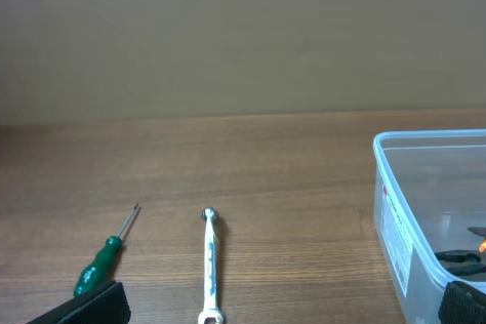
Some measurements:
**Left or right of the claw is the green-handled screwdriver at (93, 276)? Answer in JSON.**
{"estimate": "left"}

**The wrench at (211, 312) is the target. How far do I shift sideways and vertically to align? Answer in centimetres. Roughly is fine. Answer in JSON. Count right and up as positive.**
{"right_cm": -6, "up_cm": -14}

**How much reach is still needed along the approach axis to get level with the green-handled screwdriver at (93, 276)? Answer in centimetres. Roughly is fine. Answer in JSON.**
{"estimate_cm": 15}

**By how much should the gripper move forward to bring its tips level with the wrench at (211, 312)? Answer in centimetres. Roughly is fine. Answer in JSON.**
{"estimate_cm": 12}

